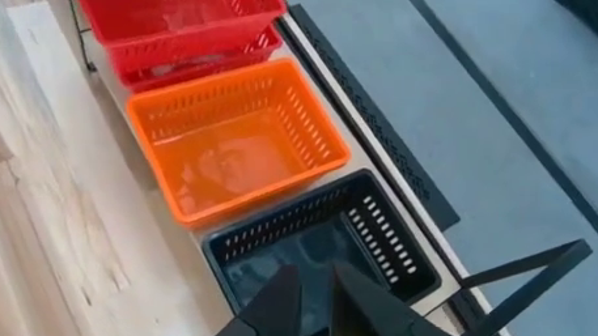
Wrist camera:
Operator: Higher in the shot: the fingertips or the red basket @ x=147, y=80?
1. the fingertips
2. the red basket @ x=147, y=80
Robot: 2
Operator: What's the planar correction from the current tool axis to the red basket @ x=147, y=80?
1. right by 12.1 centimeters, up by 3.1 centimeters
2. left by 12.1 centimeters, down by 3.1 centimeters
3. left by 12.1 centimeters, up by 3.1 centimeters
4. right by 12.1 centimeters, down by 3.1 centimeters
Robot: 3
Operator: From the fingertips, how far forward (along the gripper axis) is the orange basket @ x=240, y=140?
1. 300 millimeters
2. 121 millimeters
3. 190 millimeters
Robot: 1
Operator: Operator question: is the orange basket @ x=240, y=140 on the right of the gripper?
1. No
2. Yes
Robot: 1
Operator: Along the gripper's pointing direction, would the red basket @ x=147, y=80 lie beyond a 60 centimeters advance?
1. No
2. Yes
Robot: 1
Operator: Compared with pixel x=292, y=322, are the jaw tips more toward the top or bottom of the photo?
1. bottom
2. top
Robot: 2
